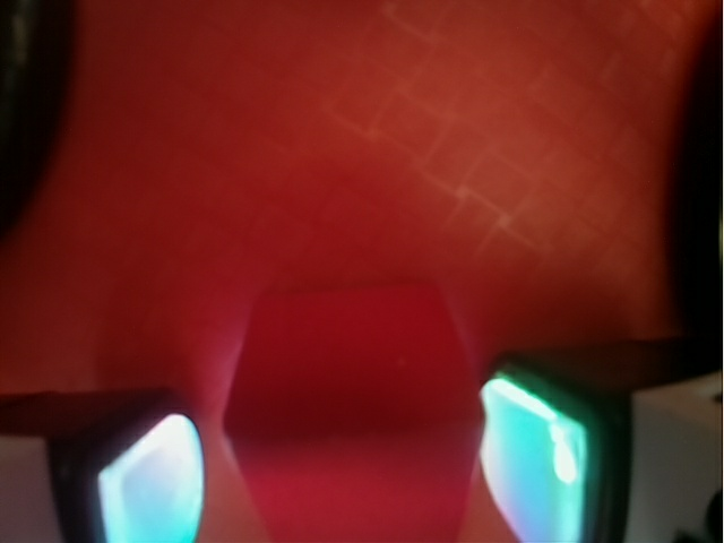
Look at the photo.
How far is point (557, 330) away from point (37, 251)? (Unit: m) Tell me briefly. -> About 0.100m.
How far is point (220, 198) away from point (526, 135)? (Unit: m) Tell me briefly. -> About 0.054m.
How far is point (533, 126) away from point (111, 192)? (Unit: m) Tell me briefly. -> About 0.075m.
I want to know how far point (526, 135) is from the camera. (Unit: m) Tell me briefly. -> Its depth is about 0.063m.
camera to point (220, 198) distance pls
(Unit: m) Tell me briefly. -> It's roughly 0.065m from the lens.
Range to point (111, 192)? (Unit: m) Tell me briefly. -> Depth: 0.065m.
